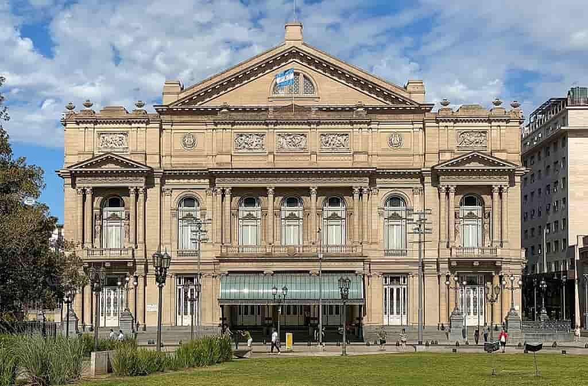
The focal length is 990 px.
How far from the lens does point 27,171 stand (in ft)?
171

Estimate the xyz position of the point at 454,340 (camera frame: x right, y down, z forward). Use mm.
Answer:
(12646, 11628, 78312)

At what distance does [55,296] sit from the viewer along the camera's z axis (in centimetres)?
5834

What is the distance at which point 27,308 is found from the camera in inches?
2324

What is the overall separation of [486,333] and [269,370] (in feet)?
114

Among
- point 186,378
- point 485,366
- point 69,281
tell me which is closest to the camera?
point 186,378

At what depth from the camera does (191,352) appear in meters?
44.4

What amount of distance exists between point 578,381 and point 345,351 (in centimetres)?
2619

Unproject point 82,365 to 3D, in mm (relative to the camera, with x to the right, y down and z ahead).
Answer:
(-8296, 6777, 38969)

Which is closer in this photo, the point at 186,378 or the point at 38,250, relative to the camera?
the point at 186,378

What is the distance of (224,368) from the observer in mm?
44625

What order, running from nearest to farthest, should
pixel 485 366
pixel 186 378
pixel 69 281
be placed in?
1. pixel 186 378
2. pixel 485 366
3. pixel 69 281

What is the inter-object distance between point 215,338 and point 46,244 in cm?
1182

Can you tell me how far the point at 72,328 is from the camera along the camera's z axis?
79.8m

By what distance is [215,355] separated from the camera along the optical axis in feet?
155

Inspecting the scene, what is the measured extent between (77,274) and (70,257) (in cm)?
130

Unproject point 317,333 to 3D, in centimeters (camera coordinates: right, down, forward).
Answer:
(190, 1120, 7912)

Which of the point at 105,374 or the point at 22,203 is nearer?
the point at 105,374

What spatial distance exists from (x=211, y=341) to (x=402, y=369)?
364 inches

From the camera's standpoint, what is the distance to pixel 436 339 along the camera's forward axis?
258ft

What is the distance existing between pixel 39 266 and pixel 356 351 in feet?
72.2

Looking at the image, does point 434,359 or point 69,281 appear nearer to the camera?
point 434,359

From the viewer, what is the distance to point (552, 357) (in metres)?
54.9
